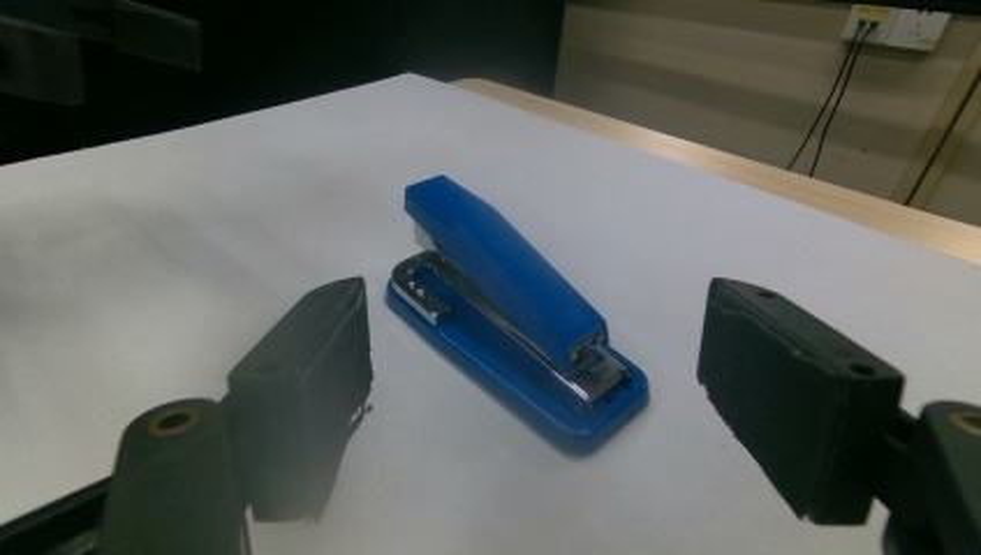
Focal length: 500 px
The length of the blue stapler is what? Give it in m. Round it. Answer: 0.13 meters
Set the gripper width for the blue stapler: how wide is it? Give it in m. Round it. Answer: 0.06 meters
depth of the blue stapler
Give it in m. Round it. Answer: 0.22 meters
